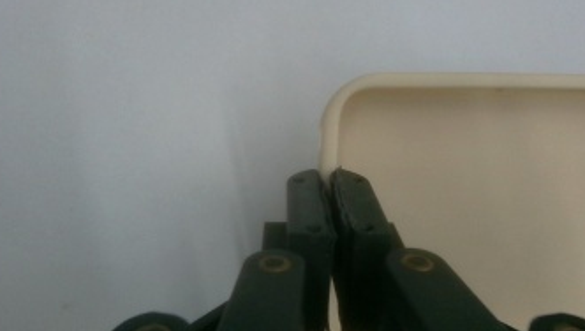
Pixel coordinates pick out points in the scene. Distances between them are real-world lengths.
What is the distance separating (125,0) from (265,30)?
0.174ft

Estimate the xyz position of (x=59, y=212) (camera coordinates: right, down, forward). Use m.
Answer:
(-0.077, 0.015, 0.124)

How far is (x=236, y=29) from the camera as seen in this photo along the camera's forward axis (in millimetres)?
154

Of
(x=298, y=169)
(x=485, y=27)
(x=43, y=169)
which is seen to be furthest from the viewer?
(x=485, y=27)

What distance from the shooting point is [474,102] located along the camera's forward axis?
3.61 inches

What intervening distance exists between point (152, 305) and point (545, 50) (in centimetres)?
22.6

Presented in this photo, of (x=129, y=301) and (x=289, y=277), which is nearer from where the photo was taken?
(x=289, y=277)

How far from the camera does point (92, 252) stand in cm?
12.5

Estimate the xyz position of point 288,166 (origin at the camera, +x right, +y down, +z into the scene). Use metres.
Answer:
(-0.002, 0.000, 0.151)

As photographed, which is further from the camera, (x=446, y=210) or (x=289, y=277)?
(x=446, y=210)

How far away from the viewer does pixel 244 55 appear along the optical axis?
0.153 metres

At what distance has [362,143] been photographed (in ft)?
0.305

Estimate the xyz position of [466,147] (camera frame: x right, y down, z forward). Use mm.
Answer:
(42, -4, 93)

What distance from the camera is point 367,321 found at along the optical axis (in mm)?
74

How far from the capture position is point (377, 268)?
0.237 ft

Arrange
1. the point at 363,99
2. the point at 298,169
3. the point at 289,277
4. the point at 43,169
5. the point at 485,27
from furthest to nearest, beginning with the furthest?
the point at 485,27 > the point at 298,169 > the point at 43,169 > the point at 363,99 > the point at 289,277

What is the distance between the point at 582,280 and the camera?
9.9cm

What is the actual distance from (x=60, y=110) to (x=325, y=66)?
0.332 feet

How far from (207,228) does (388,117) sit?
7.9 cm

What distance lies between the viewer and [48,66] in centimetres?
13.1

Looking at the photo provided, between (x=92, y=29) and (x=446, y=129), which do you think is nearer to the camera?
(x=446, y=129)

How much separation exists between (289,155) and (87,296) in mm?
86
